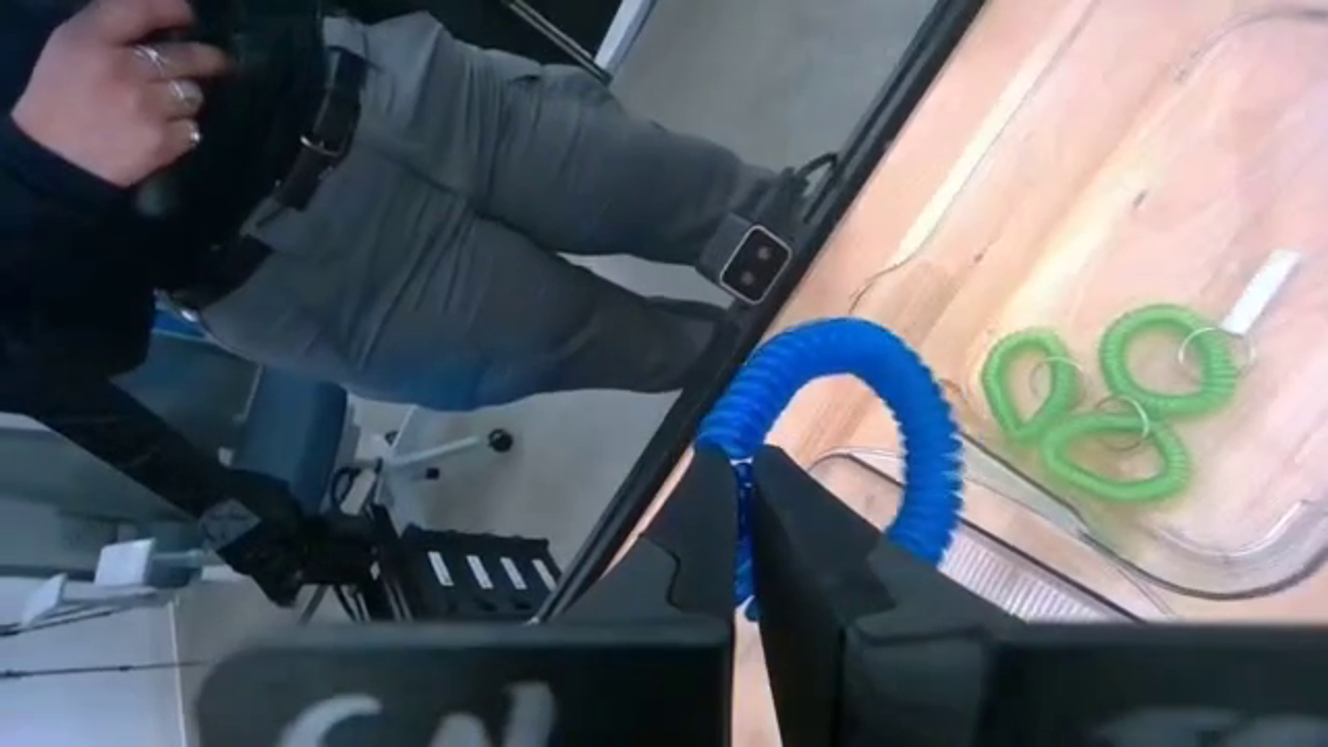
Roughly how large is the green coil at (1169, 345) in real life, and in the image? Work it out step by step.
Physical size ≈ 5.1 cm
Endpoints: (1169, 306), (1169, 418)
Size in pixels = 418 − 306 = 112 px
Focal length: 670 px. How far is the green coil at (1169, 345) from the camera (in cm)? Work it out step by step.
Depth = focal length × physical size ÷ size in pixels = 670 × 5.1 ÷ 112 = 30.5 cm
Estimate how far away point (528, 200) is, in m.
0.82
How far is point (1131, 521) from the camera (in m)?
0.29
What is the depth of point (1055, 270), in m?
0.34
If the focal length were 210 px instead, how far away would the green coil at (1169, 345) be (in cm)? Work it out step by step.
Depth = focal length × physical size ÷ size in pixels = 210 × 5.1 ÷ 112 = 9.6 cm
